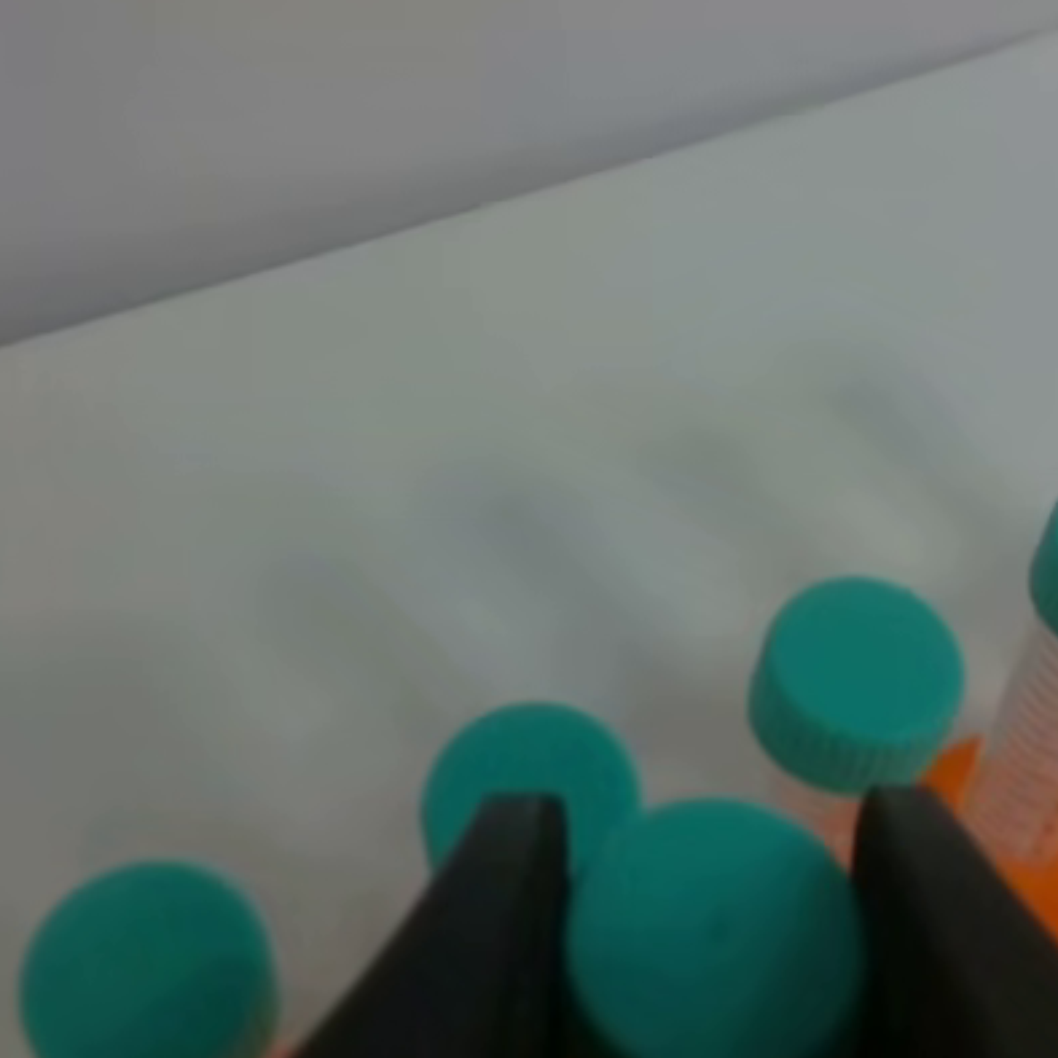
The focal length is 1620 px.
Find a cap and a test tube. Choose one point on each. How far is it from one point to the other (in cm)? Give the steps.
Cap: pixel (149, 984), depth: about 14.4 cm
Test tube: pixel (857, 675), depth: about 16.2 cm
Offset across the image: about 6.9 cm
Depth offset = 16.2 - 14.4 = 1.8 cm
Total distance = sqrt(offset across the image^2 + depth offset^2) = sqrt(6.9^2 + 1.8^2) = 7.1 cm
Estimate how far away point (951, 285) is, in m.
0.38
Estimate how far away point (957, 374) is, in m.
0.36
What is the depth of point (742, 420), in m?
0.35
